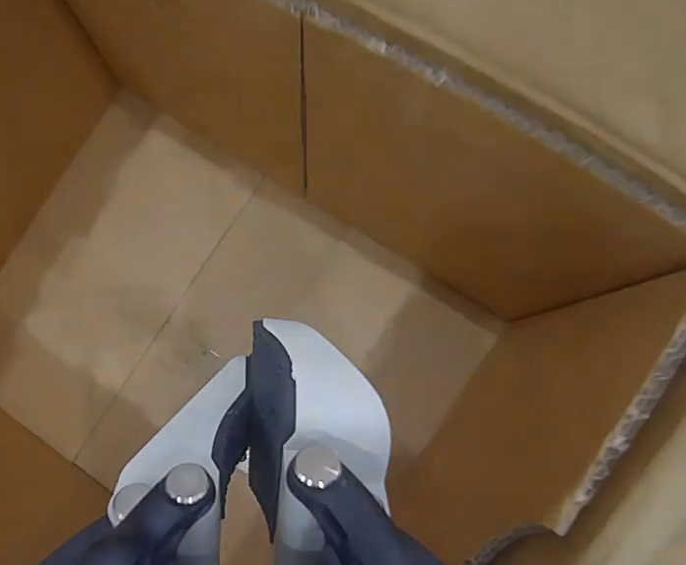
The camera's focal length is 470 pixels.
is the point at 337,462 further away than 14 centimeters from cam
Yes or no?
No.
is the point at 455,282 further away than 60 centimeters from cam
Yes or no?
No.
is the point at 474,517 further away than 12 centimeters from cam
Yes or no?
Yes.
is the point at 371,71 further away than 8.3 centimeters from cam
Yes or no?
Yes.
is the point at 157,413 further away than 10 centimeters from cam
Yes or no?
Yes.
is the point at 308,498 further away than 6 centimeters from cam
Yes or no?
Yes.
